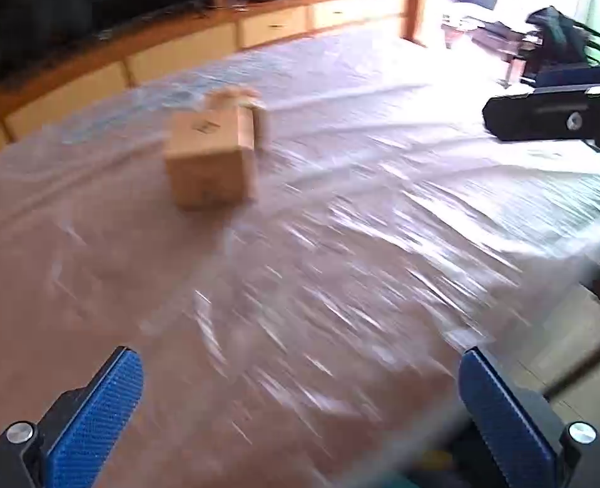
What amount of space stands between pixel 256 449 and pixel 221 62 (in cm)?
43.1

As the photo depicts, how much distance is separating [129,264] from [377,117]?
24.5cm

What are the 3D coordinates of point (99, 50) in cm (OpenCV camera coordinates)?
(-89.4, -86.6, 138.8)

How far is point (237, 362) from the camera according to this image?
18.3 centimetres

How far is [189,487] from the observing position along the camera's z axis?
0.140m

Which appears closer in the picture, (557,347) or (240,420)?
(240,420)

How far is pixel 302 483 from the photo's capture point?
14.3cm

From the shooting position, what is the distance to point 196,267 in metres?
0.223

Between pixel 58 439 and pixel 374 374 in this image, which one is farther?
pixel 374 374

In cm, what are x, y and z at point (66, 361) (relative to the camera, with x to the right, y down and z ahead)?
(-13.0, 6.5, 17.8)

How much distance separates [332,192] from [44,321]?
20.9cm

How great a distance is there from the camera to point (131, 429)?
0.513 ft

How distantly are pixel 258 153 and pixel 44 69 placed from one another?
1680 mm

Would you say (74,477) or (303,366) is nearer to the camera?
(74,477)

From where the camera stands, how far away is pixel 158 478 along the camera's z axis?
5.57 inches

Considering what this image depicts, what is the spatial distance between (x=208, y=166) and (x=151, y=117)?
0.154 m

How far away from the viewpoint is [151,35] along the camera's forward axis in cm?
144.4

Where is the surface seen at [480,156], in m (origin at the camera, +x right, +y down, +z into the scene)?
(0.154, -0.075, 0.297)

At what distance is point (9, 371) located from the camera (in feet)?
0.559

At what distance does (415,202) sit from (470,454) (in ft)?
0.834

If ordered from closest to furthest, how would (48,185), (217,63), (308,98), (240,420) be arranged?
(240,420), (48,185), (308,98), (217,63)

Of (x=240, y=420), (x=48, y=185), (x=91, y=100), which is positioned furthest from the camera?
(x=91, y=100)

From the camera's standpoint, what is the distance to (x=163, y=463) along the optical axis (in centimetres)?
14.7
